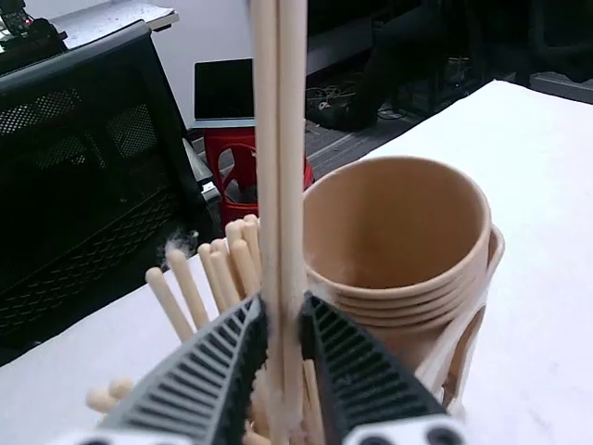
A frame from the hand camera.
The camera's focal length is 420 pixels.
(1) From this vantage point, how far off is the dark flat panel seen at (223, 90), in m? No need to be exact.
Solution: ~1.02 m
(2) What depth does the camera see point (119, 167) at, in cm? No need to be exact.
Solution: ~52 cm
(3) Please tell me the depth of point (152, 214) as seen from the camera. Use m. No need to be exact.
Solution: ~0.59 m
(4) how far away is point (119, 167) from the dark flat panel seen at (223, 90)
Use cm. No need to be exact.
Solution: ~56 cm
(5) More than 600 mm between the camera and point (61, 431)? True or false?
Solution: False
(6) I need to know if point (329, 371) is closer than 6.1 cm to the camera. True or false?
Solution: False
